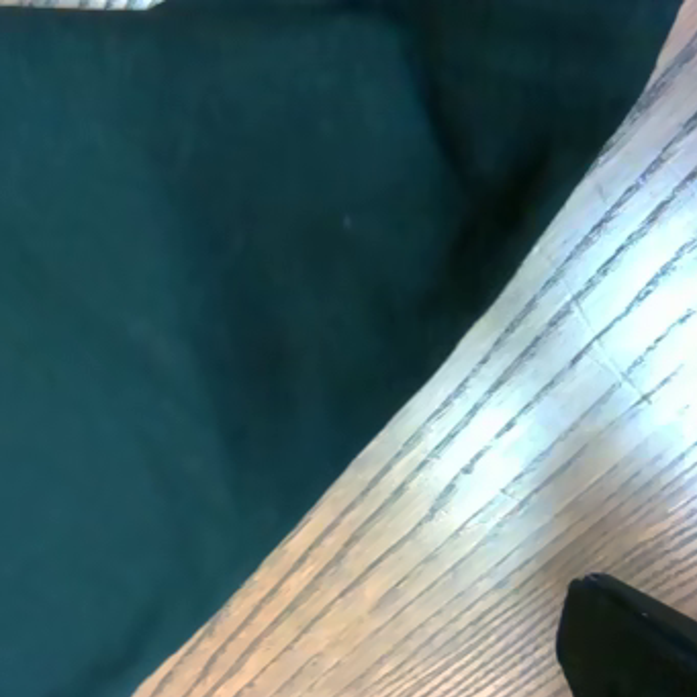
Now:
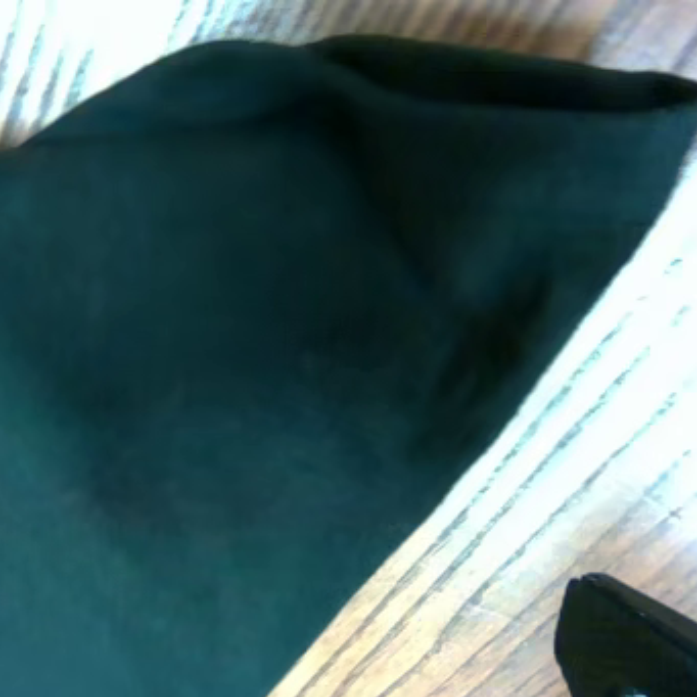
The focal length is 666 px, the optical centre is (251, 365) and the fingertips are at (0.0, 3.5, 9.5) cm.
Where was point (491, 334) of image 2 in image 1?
[499, 198]
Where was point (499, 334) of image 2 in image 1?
[506, 197]
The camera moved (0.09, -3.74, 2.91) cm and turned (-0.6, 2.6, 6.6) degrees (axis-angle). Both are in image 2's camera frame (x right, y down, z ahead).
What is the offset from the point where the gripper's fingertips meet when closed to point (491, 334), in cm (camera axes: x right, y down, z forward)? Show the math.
In image 1: (499, 198)
Lens distortion: small
With the camera's turn undone = (499, 198) rotated by (0.6, -2.6, -6.6) degrees = (445, 168)
Shift in y = 168 − 334 = -166 px
Pixels from centre = 168 − 365 = -197 px
Depth = (focal length × move down − pixels from centre × move ahead) ÷ shift = (666 × (-3.74) − (-197) × 2.91) ÷ (-166) = (-2490.84 − (-573.27)) ÷ (-166) = -1917.57 ÷ (-166) = 11.6 cm
Right of the camera = (x − centre x) × depth ÷ focal length = (491 − 251) × 11.6 ÷ 666 = 4.2 cm
Down from the camera = (y − centre y) × depth ÷ focal length = (334 − 365) × 11.6 ÷ 666 = -0.5 cm
From the fingertips = (right, down, depth) − fingertips = (4.2, -0.5, 11.6) − (0.0, 3.5, 9.5) = (4.2, -4.0, 2.1) cm
Would the fingertips close on that exact spot? no
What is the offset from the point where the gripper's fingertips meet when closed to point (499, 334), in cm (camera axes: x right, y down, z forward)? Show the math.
In image 1: (506, 197)
Lens distortion: small
With the camera's turn undone = (506, 197) rotated by (0.6, -2.6, -6.6) degrees = (452, 166)
Shift in y = 166 − 334 = -168 px
Pixels from centre = 166 − 365 = -199 px
Depth = (focal length × move down − pixels from centre × move ahead) ÷ shift = (666 × (-3.74) − (-199) × 2.91) ÷ (-168) = (-2490.84 − (-579.09)) ÷ (-168) = -1911.75 ÷ (-168) = 11.4 cm
Right of the camera = (x − centre x) × depth ÷ focal length = (499 − 251) × 11.4 ÷ 666 = 4.2 cm
Down from the camera = (y − centre y) × depth ÷ focal length = (334 − 365) × 11.4 ÷ 666 = -0.5 cm
From the fingertips = (right, down, depth) − fingertips = (4.2, -0.5, 11.4) − (0.0, 3.5, 9.5) = (4.2, -4.0, 1.9) cm
Would the fingertips close on that exact spot? no
